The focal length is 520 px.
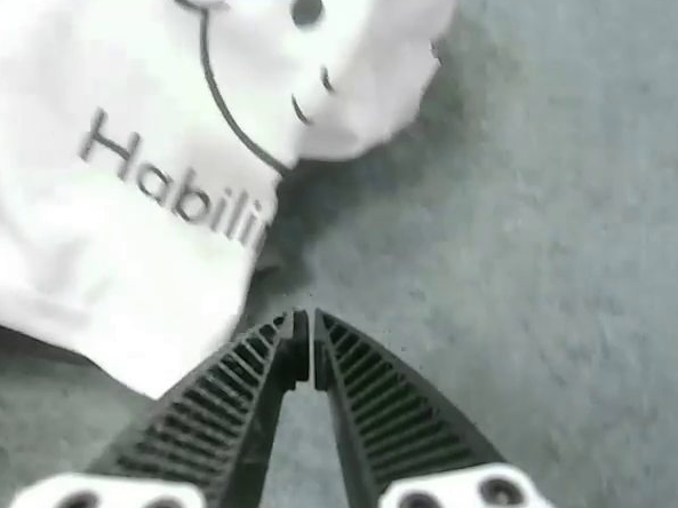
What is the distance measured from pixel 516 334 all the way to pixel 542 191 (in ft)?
0.24

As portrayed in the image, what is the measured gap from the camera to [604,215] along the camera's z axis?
24.7 centimetres

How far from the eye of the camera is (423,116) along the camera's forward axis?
0.27 meters

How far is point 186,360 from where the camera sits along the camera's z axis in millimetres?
190

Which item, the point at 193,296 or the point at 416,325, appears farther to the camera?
the point at 416,325

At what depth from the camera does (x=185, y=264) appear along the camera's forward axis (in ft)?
0.63

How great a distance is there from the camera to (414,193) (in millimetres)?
246

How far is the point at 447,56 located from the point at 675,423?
20.5 cm

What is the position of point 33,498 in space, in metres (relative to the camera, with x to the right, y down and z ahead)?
(-0.043, 0.034, 0.073)

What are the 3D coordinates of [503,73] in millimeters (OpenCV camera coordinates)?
(88, -97, 280)

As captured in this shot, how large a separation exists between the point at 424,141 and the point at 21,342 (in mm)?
198

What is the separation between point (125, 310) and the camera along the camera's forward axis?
19.0 centimetres

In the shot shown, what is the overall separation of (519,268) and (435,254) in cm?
3.8

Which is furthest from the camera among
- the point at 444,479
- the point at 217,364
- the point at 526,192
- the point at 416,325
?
the point at 526,192

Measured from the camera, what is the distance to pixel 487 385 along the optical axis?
211mm

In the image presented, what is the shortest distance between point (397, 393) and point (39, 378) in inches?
6.42

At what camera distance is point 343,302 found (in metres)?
0.22

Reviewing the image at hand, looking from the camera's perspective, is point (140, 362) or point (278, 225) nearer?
point (140, 362)

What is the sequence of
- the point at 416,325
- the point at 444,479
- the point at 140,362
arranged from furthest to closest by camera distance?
the point at 416,325 > the point at 140,362 > the point at 444,479

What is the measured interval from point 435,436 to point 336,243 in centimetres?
14.8

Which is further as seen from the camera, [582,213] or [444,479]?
[582,213]

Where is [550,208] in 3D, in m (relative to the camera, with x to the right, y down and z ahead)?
(0.100, -0.021, 0.247)

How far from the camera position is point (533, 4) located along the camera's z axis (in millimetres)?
305
